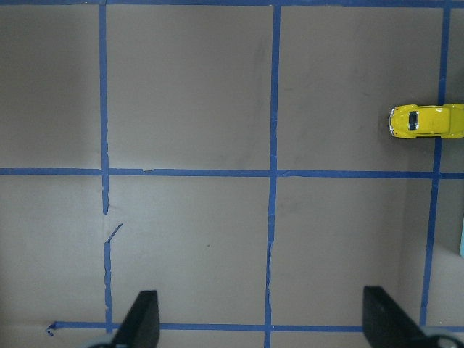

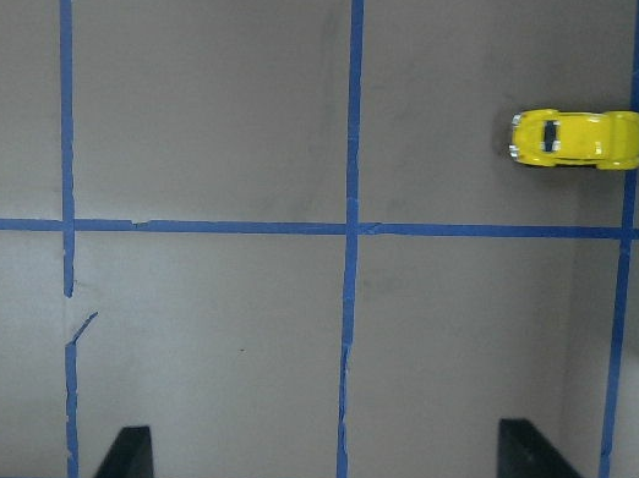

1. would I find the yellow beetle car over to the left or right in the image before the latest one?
right
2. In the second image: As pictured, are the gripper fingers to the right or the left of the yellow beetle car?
left
